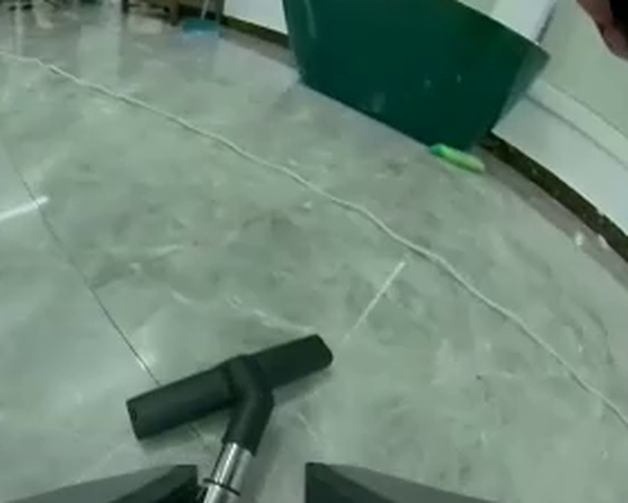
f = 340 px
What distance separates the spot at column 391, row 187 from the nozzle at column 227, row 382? Approx. 75.5 centimetres.
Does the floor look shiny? Yes, it reflects light.
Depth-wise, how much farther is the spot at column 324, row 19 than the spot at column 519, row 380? Approx. 70.2 centimetres.
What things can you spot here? There's a black floor head on a metal tube, a long pale cord, a large dark green object, a small bright green item, something blue in the background and dark gripper jaws.
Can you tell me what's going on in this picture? A black vacuum-style floor head on a metal tube rests on a shiny grey floor, with a long pale cord running across it and a big dark green object near the wall.
